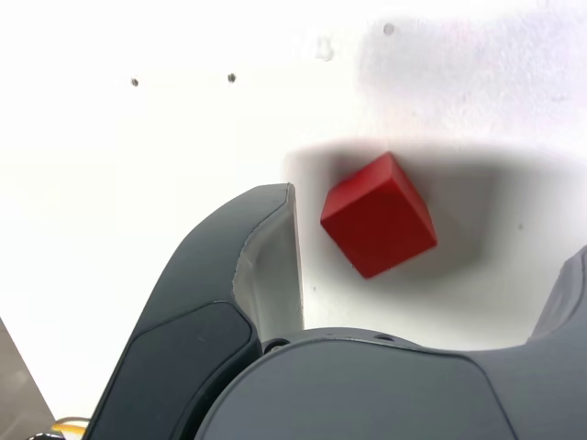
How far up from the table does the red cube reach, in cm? 4.0 cm
